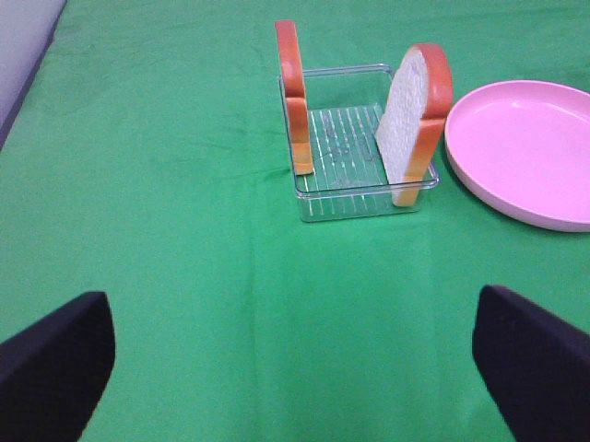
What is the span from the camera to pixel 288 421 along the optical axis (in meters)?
0.332

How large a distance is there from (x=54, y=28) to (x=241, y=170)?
1.426ft

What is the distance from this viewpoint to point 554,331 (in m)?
0.092

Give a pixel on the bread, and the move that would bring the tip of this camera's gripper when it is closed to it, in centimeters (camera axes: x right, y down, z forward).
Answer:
(414,120), offset (10.4, -10.1, 27.1)

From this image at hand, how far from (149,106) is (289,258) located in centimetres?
28.5

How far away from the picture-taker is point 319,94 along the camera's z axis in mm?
553

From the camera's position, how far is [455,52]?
0.632m

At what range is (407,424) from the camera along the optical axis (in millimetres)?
330

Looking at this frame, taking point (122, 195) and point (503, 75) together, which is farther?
point (503, 75)

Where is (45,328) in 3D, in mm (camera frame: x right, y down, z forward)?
(-51, 27, 95)

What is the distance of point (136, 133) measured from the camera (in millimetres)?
536

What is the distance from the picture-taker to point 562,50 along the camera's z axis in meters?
0.629

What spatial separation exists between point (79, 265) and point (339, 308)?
0.240 meters

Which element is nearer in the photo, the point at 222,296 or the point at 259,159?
the point at 222,296

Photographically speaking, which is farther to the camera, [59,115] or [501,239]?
[59,115]

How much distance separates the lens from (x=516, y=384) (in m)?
0.103

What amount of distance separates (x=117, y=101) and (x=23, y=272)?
248 millimetres

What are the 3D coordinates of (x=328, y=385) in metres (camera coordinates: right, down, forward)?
(0.027, 0.140, 0.348)
